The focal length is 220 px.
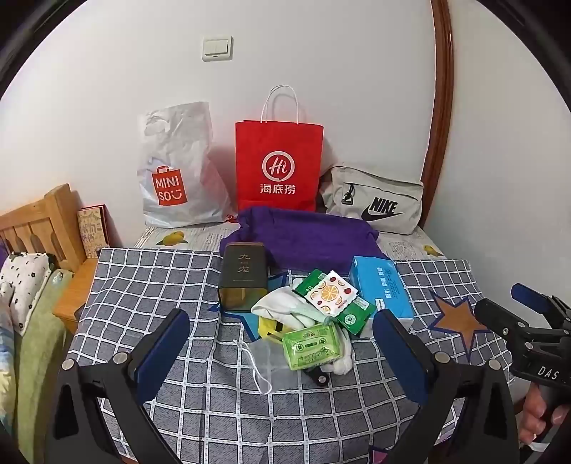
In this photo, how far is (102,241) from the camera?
0.656m

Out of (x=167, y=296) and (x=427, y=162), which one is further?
(x=427, y=162)

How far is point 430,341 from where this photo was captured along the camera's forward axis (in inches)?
11.78

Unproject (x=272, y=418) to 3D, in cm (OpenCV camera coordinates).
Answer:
(-1.2, 21.4, 21.3)

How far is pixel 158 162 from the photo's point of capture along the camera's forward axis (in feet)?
1.409

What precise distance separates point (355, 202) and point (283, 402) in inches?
20.91

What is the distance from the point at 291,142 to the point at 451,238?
666 mm

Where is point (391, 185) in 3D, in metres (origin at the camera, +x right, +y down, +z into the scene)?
(0.336, -0.192, 0.592)

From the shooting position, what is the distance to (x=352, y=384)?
0.257 meters

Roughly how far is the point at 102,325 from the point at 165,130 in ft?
1.371

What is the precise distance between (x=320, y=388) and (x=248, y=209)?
0.475 m

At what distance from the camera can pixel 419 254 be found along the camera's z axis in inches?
21.08

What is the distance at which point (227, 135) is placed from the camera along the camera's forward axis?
1.949 ft

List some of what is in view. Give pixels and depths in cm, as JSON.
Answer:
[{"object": "checked cloth", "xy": [150, 286], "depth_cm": 37.9}, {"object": "dark tin", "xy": [243, 280], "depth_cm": 33.8}, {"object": "fruit-print sachet", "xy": [330, 294], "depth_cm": 33.0}, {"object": "blue tissue pack", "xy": [384, 286], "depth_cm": 34.6}, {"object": "purple towel", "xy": [307, 237], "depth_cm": 55.3}, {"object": "green packet", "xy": [312, 344], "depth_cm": 27.1}]

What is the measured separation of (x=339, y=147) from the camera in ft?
2.152

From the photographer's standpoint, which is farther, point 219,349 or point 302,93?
point 302,93

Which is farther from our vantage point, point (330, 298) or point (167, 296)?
point (167, 296)

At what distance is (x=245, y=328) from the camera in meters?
0.332
